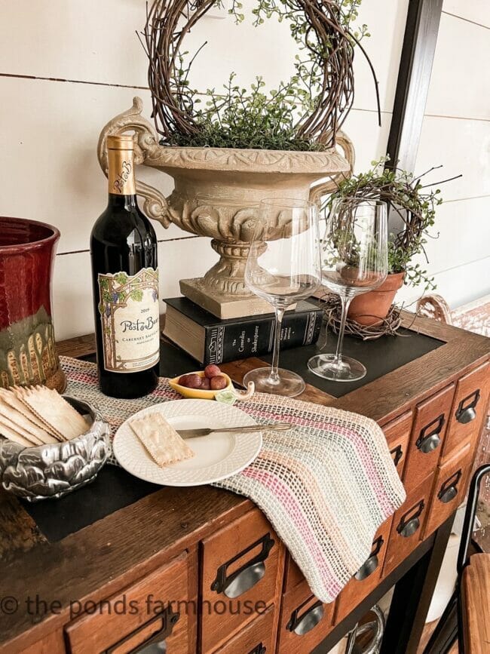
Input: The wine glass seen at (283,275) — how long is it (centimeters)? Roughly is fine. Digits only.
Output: 24
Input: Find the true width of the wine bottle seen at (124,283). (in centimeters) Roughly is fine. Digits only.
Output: 7
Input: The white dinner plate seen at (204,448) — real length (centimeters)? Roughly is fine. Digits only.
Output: 16
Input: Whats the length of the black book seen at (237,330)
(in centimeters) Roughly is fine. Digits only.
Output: 22
